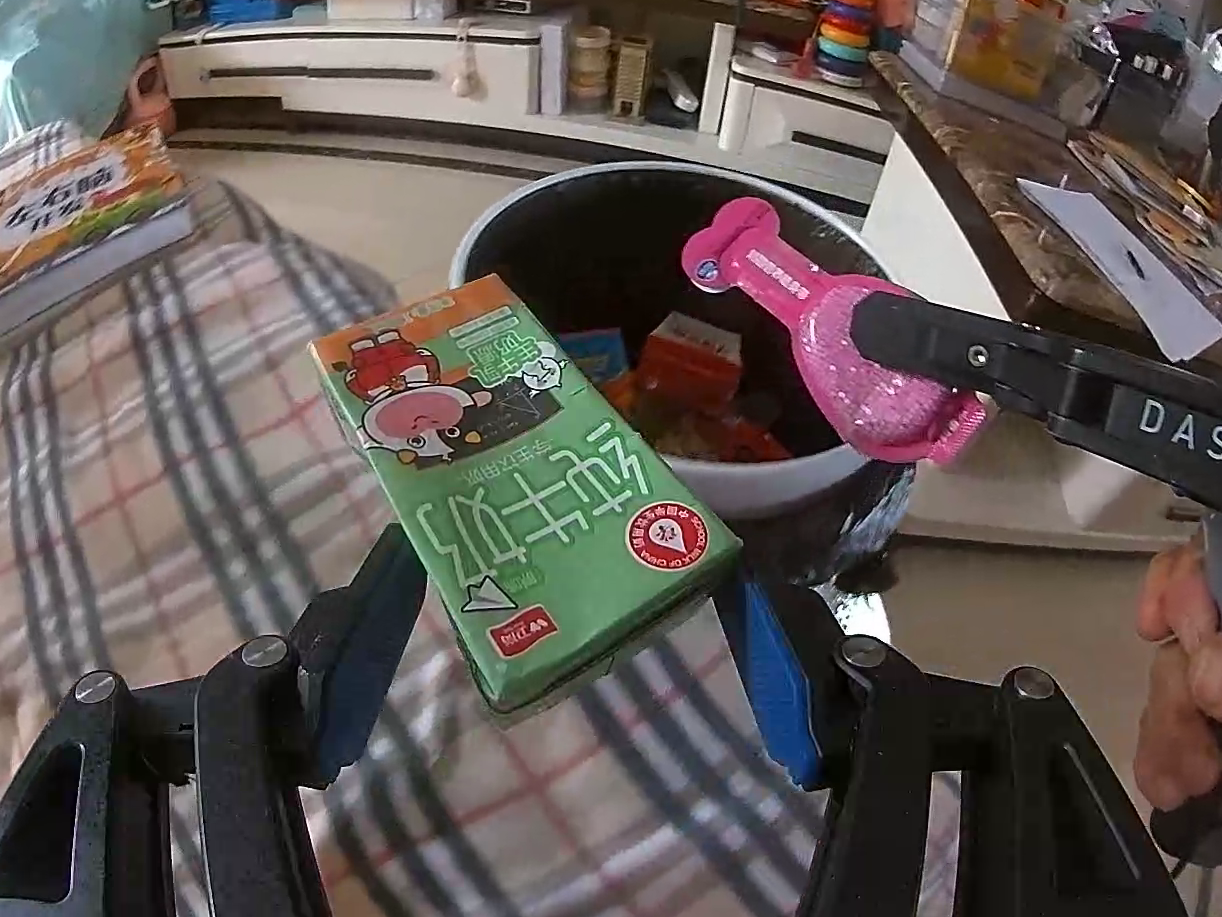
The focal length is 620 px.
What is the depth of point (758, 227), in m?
0.184
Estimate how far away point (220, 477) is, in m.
0.187
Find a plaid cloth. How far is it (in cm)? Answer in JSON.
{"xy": [42, 519], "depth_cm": 16.7}
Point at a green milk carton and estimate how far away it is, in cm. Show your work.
Location: (533, 480)
Endpoints: (407, 534), (624, 420)
Size in pixels = √((624 − 407)² + (534 − 420)²) = 245 px
True size ≈ 4.2 cm
Depth = focal length × true size ÷ size in pixels = 620 × 4.2 ÷ 245 = 10.6 cm
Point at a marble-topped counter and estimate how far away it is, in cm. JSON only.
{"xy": [992, 178], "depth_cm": 50.4}
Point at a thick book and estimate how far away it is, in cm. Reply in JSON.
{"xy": [72, 218], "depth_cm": 27.0}
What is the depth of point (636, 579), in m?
0.091
